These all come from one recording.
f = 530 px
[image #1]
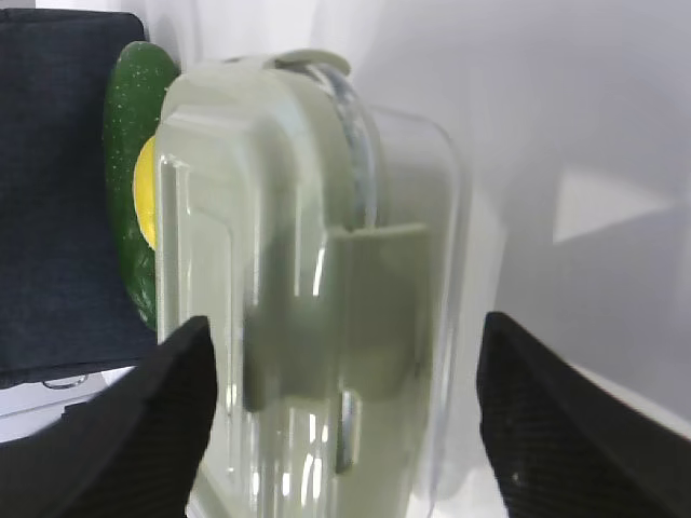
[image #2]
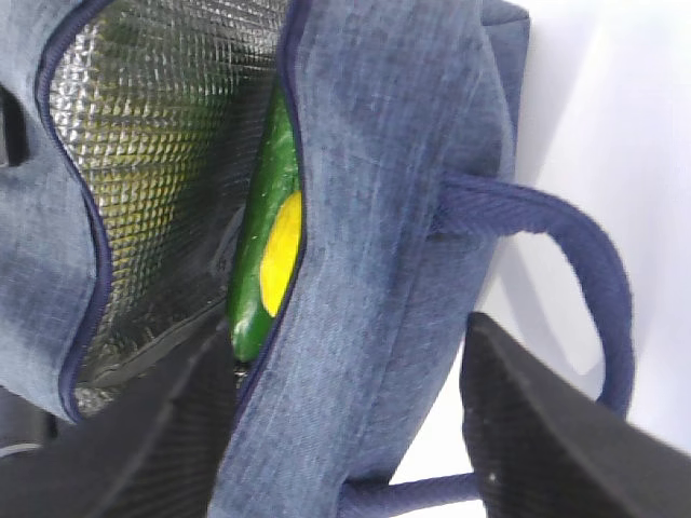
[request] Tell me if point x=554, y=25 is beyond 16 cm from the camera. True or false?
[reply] True.
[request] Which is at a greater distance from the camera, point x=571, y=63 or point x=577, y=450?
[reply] Point x=571, y=63.
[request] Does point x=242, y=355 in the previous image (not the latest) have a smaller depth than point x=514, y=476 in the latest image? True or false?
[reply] False.
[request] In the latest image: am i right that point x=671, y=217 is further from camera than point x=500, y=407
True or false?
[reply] True.
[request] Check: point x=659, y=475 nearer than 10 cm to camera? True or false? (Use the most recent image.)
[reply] True.
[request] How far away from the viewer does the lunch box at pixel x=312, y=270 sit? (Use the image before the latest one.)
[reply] 11.0 cm.
